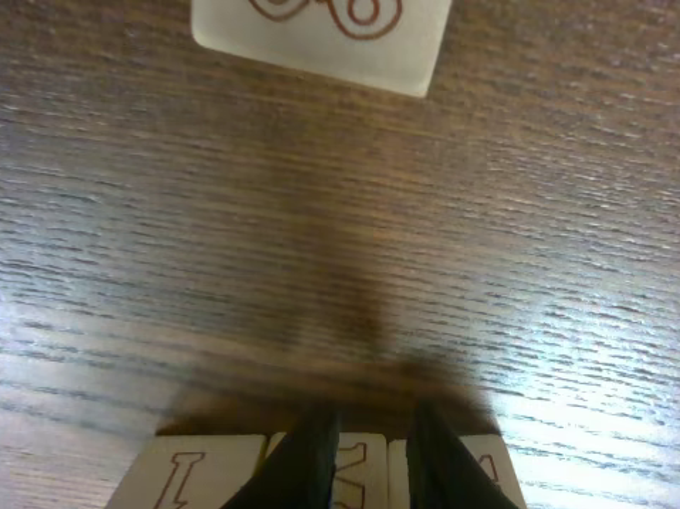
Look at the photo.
Tell me the up/down offset of the pale wooden block @ (189, 472) relative to the end effector's line of sight in the wrist image. Give it in m. down 0.018 metres
Is the pale wooden block @ (189, 472) right of the gripper or left of it? left
